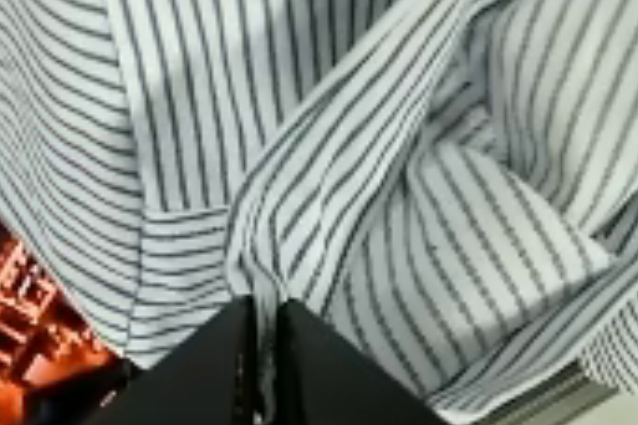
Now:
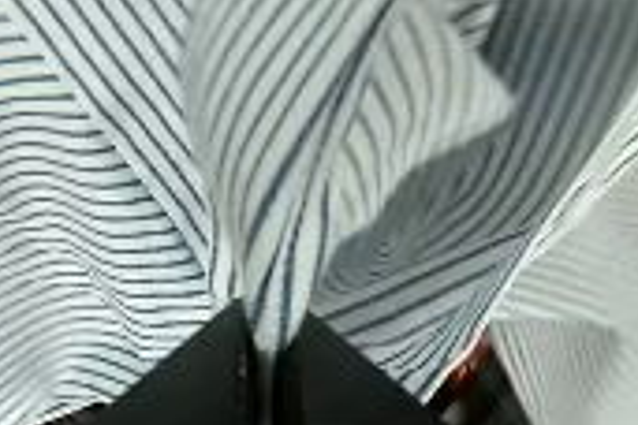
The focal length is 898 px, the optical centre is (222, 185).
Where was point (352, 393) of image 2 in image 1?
on the gripper
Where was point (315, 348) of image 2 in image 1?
on the gripper
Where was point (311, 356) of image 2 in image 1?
on the gripper
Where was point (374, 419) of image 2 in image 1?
on the gripper
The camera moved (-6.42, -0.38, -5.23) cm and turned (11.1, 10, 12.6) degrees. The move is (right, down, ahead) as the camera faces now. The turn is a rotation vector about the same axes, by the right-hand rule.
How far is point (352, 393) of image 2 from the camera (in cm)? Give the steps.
Match in image 1: it moves with the camera, so can't triangulate
Depth by eye ≈ 12.7 cm
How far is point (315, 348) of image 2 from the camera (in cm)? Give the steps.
Match in image 1: it moves with the camera, so can't triangulate
Depth by eye ≈ 14.6 cm
